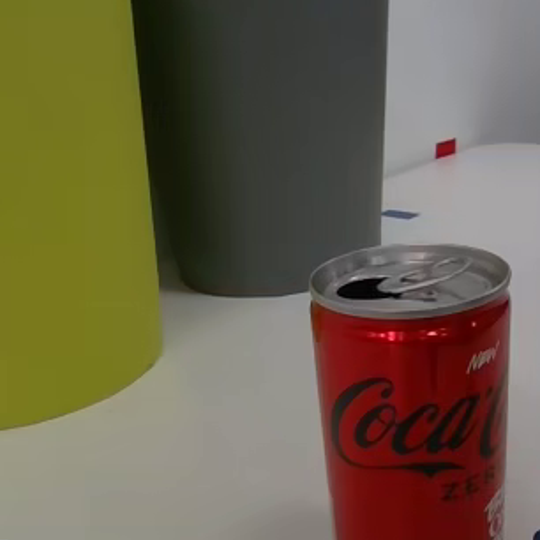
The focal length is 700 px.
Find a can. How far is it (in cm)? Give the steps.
Pixel: (412, 445)
Endpoints: (323, 434), (505, 434)
Size in pixels = 505 - 323 = 182 px
Physical size ~ 4.9 cm
Depth = focal length * physical size / size in pixels = 700 * 4.9 / 182 = 18.8 cm
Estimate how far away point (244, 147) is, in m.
0.430
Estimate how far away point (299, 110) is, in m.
0.423
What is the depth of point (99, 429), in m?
0.340
